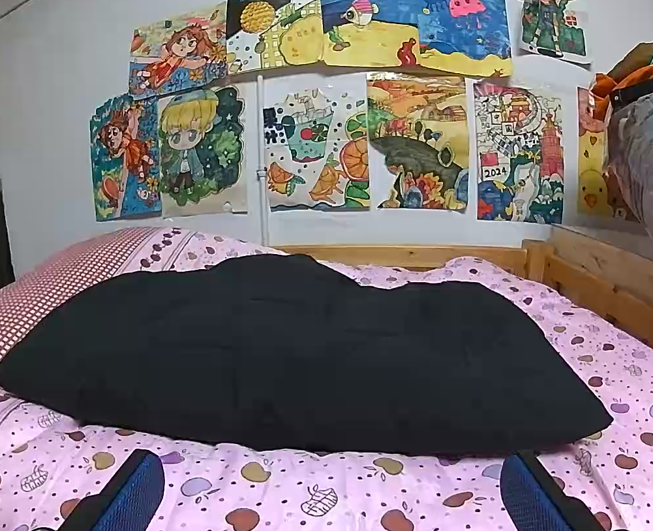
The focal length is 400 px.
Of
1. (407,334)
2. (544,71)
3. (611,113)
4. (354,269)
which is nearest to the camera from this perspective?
(407,334)

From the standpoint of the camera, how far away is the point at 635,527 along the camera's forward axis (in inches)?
5.79

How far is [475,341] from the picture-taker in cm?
30.3

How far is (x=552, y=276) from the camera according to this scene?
0.877 m

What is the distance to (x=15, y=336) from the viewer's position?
1.288ft

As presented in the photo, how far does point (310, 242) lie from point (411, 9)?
702mm

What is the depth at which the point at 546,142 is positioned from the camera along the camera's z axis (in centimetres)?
93.9

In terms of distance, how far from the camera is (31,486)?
187mm

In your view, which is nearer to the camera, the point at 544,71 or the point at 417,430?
the point at 417,430

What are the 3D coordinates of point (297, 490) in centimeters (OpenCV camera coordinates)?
(-1.7, 12.8, 20.4)

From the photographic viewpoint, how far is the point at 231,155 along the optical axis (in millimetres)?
1028

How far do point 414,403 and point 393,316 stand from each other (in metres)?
0.098

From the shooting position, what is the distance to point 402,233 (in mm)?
1031

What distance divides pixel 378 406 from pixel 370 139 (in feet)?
2.801

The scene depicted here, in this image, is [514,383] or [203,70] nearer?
[514,383]

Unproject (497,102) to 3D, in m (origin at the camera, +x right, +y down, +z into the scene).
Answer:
(0.438, -0.444, 0.933)

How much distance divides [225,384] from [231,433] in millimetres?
35

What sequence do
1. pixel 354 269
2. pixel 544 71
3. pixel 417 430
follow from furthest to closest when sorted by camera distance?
pixel 544 71 > pixel 354 269 > pixel 417 430

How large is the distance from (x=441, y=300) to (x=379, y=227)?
2.137 feet

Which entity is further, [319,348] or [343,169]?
[343,169]

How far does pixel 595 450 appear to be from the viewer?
0.753 ft

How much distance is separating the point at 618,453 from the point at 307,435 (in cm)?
23.8

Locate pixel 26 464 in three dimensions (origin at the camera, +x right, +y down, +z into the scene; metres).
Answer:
(-0.224, 0.133, 0.208)
